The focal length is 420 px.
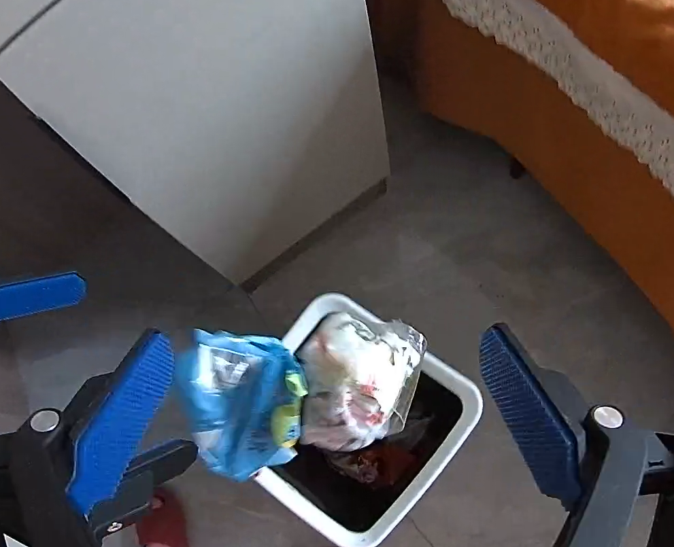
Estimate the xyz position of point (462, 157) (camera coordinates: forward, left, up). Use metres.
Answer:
(0.773, -0.248, 0.223)

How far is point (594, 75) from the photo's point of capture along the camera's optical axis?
0.334m

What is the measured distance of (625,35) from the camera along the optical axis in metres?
0.275

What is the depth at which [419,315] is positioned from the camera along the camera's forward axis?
0.697 m

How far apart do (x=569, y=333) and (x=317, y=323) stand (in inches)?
18.46

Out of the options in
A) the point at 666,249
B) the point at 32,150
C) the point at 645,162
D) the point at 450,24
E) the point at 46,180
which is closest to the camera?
the point at 645,162

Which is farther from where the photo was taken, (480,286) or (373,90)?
(480,286)

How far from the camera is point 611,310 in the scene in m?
0.627

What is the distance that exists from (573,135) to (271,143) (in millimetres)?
375

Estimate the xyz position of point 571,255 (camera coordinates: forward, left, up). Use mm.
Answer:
(673, -426, 23)

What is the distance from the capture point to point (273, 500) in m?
0.633

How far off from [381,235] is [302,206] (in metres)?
0.196

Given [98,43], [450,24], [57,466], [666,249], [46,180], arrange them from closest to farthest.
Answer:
[57,466] < [98,43] < [666,249] < [450,24] < [46,180]

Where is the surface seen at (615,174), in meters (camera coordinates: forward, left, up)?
(0.417, -0.342, 0.109)

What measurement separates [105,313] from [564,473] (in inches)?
35.84

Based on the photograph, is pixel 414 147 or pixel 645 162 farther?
pixel 414 147

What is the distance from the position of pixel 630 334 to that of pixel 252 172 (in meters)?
0.680

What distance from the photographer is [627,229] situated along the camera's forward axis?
46.0cm

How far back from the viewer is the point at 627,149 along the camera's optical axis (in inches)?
14.52

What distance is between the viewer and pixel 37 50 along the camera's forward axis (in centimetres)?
21.3

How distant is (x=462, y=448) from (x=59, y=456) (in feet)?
2.149

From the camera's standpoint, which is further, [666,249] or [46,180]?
[46,180]

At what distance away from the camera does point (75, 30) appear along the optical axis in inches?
8.74
